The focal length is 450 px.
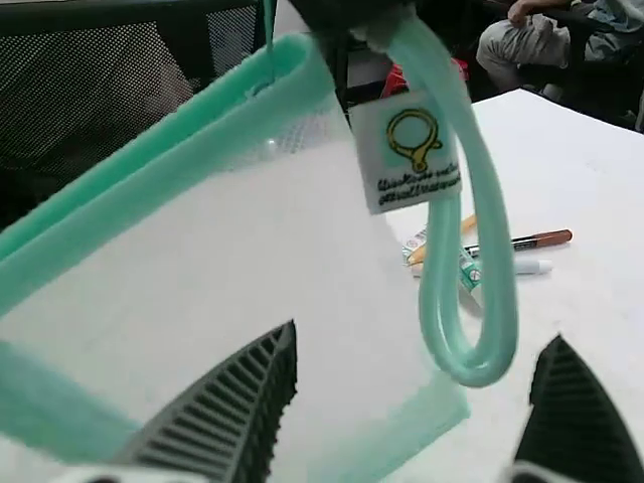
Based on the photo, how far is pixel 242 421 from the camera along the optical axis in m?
0.092

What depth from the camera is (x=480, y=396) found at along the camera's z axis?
323 millimetres

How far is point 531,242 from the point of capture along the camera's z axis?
45.2cm

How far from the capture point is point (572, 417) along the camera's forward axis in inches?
3.41

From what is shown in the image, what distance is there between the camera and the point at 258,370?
4.12 inches

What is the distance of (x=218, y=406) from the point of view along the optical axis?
9.4 centimetres

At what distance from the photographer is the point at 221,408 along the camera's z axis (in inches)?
3.67

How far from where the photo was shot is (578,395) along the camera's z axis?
91 mm

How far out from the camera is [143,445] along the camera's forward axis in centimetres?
8.2
